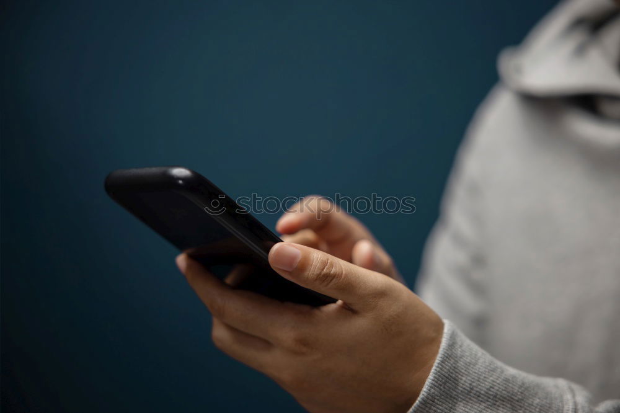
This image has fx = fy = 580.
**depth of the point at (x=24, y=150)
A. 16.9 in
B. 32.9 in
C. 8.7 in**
A. 16.9 in

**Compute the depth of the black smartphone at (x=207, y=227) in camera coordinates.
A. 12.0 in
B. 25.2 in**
A. 12.0 in

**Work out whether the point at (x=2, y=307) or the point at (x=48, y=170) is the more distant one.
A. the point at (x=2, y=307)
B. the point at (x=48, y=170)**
B. the point at (x=48, y=170)

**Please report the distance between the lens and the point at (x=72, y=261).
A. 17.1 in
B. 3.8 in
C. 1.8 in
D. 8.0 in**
A. 17.1 in

